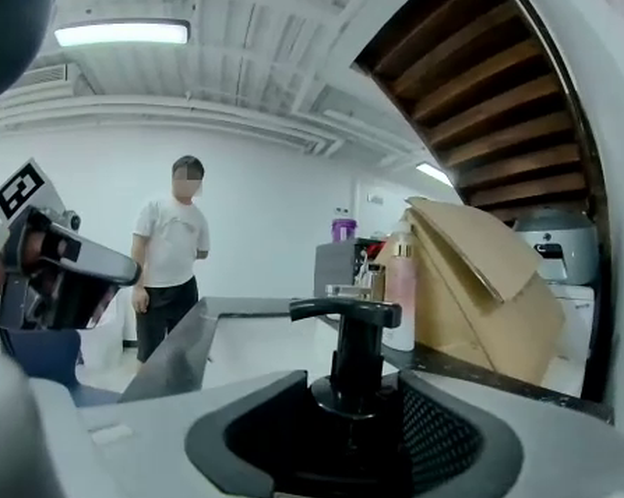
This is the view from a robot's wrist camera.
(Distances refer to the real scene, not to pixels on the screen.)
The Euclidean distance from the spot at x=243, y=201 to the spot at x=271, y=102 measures 120.7 cm.
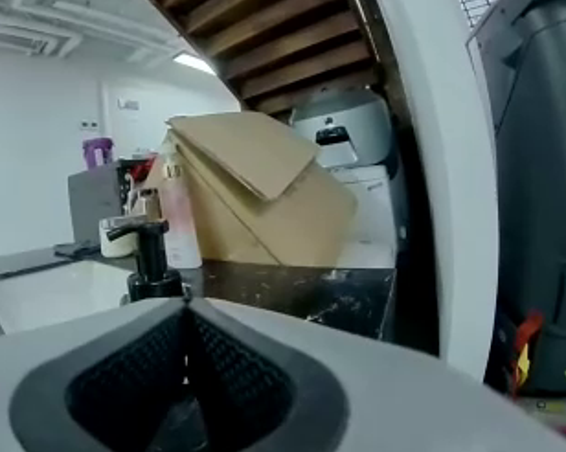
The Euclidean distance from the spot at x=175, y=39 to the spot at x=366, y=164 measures 247.4 cm.
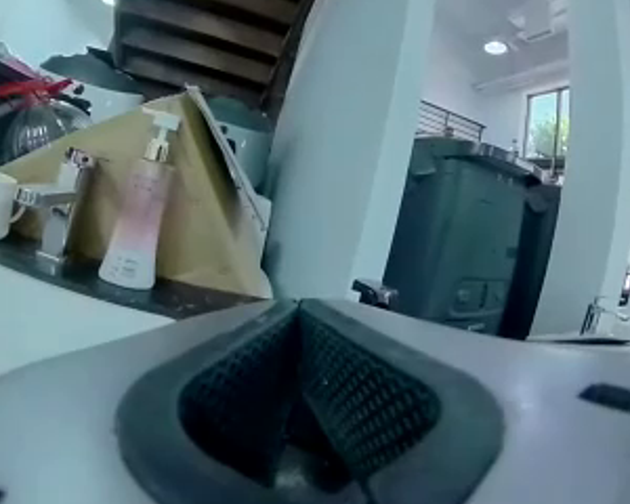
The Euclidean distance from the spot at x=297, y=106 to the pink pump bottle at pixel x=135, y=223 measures 167.9 cm.
